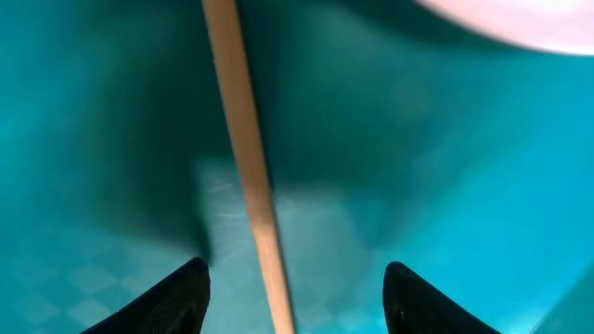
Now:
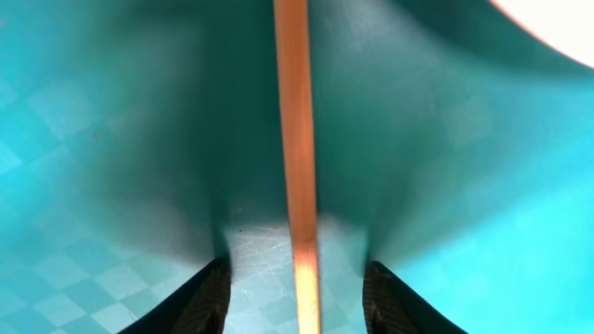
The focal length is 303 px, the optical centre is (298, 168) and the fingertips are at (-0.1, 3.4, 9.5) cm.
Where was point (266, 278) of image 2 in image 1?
[240, 258]
